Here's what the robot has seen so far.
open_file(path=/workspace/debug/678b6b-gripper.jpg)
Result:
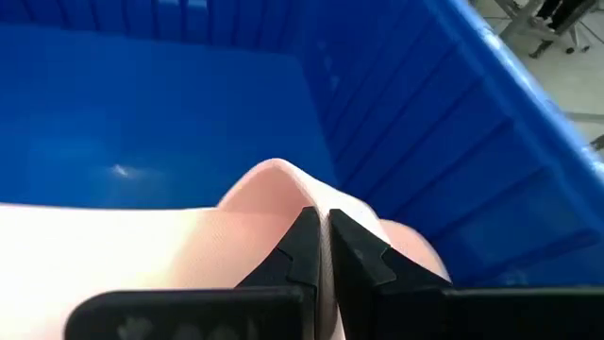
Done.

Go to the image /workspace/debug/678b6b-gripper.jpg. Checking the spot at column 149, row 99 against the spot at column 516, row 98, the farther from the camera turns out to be the spot at column 149, row 99.
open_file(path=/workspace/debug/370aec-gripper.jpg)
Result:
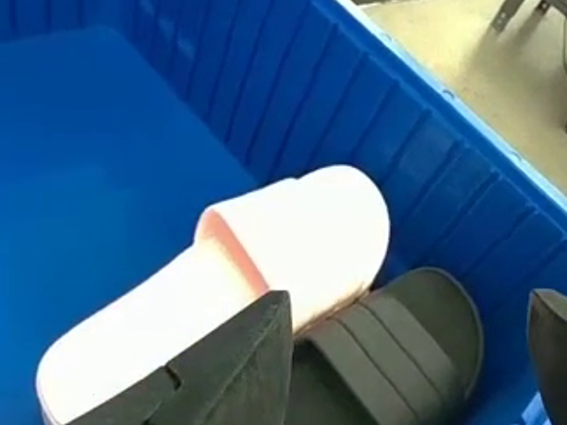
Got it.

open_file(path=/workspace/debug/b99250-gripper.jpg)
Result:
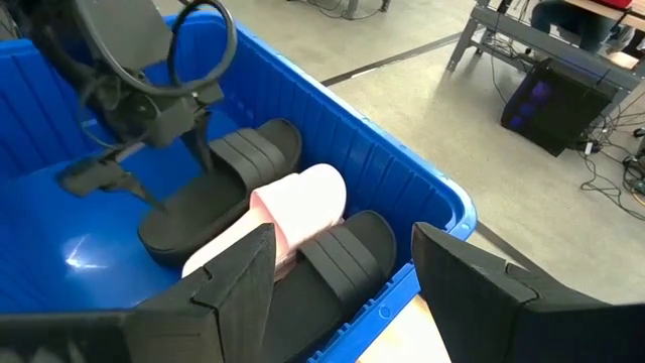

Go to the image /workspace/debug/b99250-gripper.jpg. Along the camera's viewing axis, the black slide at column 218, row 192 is 18 inches out.
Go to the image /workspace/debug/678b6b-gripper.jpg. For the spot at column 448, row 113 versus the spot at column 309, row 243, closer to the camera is the spot at column 309, row 243.
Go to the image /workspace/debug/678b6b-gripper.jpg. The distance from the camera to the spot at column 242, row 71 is 16 inches.
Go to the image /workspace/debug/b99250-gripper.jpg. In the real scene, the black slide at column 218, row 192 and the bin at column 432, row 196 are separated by 11 inches, point to point.
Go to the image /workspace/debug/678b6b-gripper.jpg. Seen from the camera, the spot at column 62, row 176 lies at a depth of 10 inches.
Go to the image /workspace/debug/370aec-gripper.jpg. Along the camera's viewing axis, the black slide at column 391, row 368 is 13 inches out.
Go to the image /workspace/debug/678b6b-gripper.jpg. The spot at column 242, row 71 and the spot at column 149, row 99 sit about 5 inches from each other.
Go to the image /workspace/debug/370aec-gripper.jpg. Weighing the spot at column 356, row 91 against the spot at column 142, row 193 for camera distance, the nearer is the spot at column 356, row 91.
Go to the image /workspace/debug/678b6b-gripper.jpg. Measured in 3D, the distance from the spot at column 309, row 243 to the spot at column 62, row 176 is 11 inches.
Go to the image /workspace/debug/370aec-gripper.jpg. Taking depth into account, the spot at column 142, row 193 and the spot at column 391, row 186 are 8 inches apart.
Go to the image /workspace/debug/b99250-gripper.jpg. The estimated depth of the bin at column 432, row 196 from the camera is 16 inches.
